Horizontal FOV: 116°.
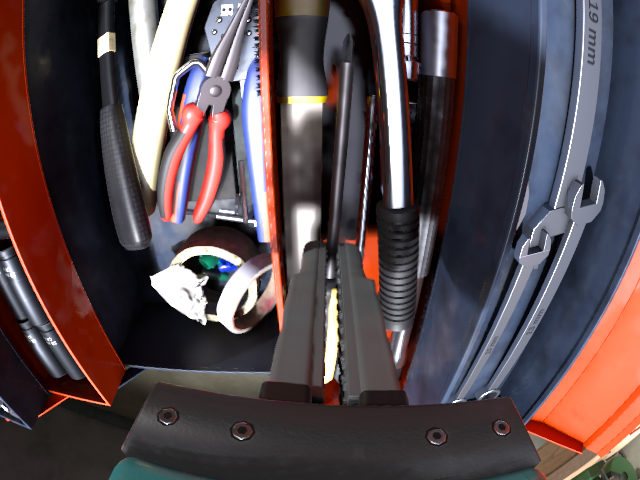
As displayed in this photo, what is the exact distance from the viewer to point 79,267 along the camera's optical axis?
0.700 ft

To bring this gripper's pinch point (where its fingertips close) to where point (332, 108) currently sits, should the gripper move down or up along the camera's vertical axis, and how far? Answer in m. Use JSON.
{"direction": "up", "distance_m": 0.076}

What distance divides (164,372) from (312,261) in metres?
1.690

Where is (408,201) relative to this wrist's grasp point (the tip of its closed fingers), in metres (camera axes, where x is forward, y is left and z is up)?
(-0.019, -0.037, 0.027)

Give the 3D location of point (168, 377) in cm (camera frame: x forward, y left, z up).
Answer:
(146.6, 81.7, -74.1)

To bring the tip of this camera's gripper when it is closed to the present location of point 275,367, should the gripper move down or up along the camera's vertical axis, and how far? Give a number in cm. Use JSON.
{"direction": "down", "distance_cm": 2.6}

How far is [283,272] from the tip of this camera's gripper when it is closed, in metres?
0.038

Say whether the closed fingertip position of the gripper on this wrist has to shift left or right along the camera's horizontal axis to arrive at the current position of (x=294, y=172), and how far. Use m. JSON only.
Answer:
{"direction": "left", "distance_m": 0.019}

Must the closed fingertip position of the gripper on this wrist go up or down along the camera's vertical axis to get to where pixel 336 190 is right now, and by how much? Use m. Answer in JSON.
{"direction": "up", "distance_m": 0.031}

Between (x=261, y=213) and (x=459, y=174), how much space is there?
0.541 feet

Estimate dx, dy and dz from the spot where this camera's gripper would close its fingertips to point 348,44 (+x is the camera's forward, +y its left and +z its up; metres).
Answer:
(-0.054, -0.006, 0.090)

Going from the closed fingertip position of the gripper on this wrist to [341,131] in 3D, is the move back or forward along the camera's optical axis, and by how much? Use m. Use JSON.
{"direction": "back", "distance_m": 0.037}

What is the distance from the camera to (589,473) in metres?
0.617

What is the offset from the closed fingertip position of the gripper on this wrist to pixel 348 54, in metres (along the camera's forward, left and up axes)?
(-0.052, -0.006, 0.085)

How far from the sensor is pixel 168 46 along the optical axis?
0.578 ft

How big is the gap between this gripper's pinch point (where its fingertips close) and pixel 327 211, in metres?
0.028

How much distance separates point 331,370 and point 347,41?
189 mm

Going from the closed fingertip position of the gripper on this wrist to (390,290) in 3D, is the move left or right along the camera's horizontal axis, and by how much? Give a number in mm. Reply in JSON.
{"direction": "right", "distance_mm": 33}

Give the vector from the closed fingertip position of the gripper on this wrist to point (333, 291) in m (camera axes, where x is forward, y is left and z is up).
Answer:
(-0.003, -0.001, -0.018)

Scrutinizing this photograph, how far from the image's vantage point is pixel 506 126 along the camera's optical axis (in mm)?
86
